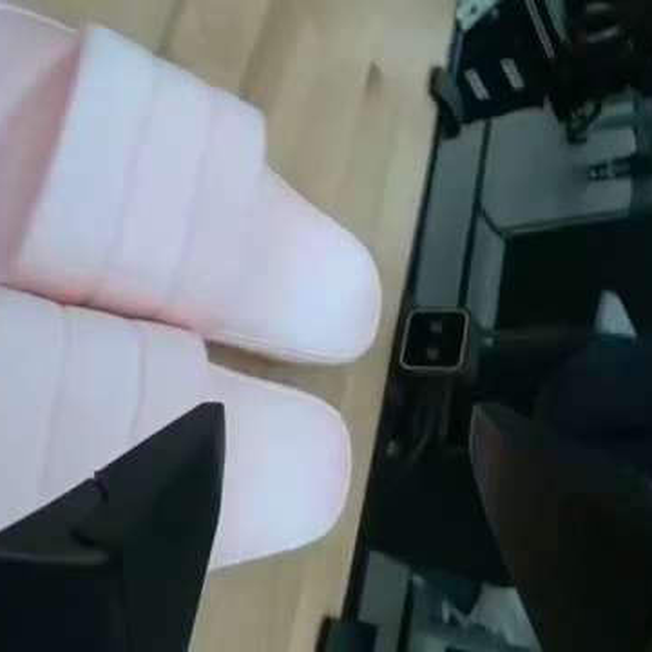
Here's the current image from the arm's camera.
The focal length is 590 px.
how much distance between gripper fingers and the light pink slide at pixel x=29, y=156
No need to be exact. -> 0.14 m
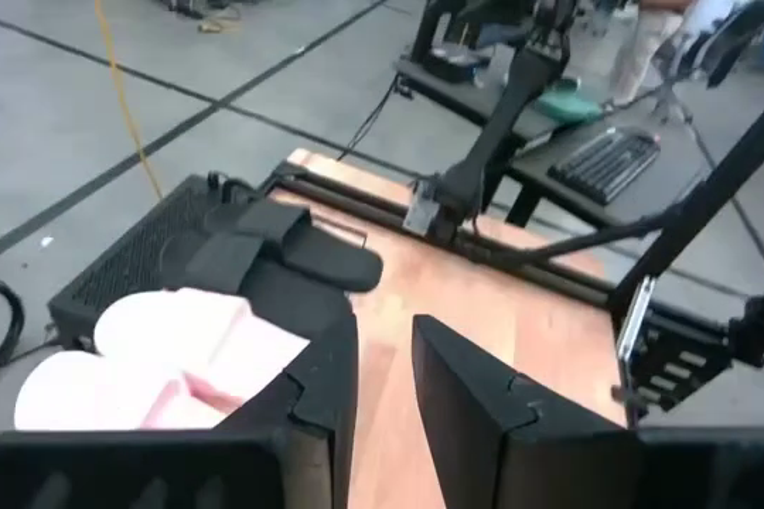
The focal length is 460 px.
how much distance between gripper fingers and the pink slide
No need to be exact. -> 0.35 m
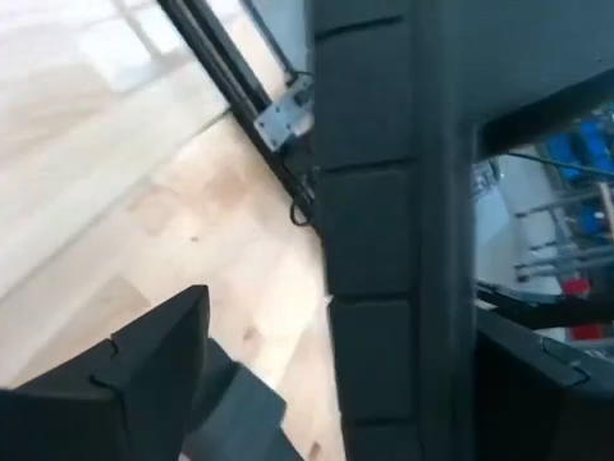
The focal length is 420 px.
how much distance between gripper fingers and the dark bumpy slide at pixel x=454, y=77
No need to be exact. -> 0.07 m
